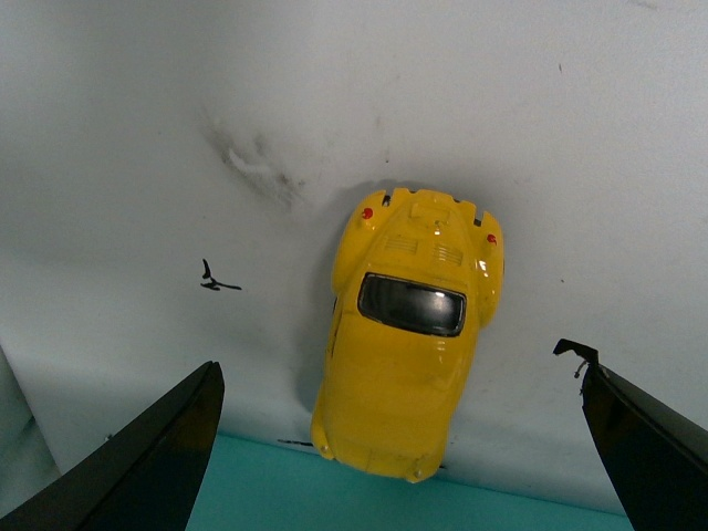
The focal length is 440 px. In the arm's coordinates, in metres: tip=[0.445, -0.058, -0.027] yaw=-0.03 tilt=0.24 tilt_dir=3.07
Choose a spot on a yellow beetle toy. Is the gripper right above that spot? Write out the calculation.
Yellow beetle toy: pixel (409, 333)
Where the gripper would land: (396, 346)
Error right in the picture ~ 0.003 m
Error up in the picture ~ 0.003 m
Picture right, in the arm's axes = (cos(yaw), sin(yaw)) = (cos(-0.03), sin(-0.03)) = (1.000, -0.030)
Picture up, in the arm's axes = (-sin(yaw), cos(yaw)) = (0.030, 1.000)
Move = error right * picture right + error up * picture up = 0.003 * (1.000, -0.030) + 0.003 * (0.030, 1.000) = (0.003, 0.003) m
New position = tip + move = (0.445, -0.058) + (0.003, 0.003) = (0.448, -0.055) m
Length of the move = sqrt(0.003**2 + 0.003**2) = 0.004 m
Lined up (within 0.02 m)? 0.004 < 0.02, so yes
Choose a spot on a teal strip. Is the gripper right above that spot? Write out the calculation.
Teal strip: pixel (333, 503)
Where the gripper would land: (396, 346)
Error right in the picture ~ -0.019 m
Error up in the picture ~ -0.091 m
Picture right, in the arm's axes = (cos(yaw), sin(yaw)) = (cos(-0.03), sin(-0.03)) = (1.000, -0.030)
Picture up, in the arm's axes = (-sin(yaw), cos(yaw)) = (0.030, 1.000)
Move = error right * picture right + error up * picture up = -0.019 * (1.000, -0.030) + (-0.091) * (0.030, 1.000) = (-0.022, -0.090) m
New position = tip + move = (0.445, -0.058) + (-0.022, -0.090) = (0.423, -0.148) m
Length of the move = sqrt((-0.022)**2 + (-0.090)**2) = 0.093 m
Lined up (within 0.02 m)? 0.093 >= 0.02, so no
